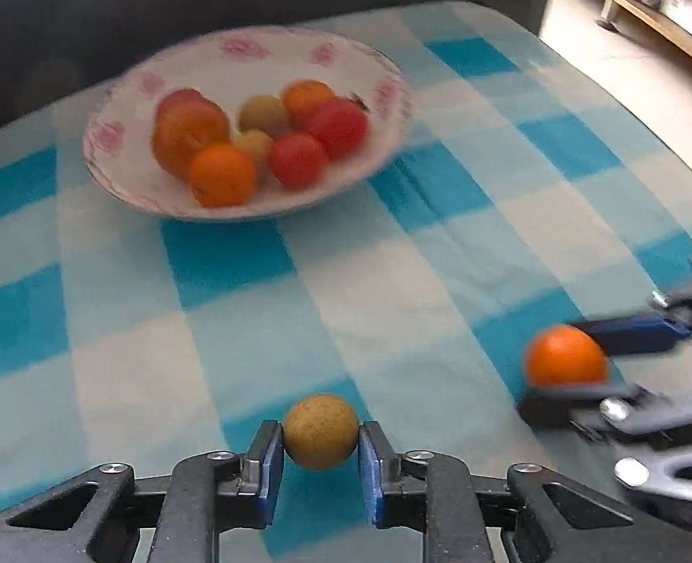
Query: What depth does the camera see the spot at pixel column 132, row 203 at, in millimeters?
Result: 205 mm
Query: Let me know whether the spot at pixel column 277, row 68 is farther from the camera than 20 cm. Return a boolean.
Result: True
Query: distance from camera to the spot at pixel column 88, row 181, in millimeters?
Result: 264 mm
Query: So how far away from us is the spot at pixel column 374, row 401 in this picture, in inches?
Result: 7.5 in
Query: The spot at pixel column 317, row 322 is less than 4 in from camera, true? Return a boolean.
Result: False
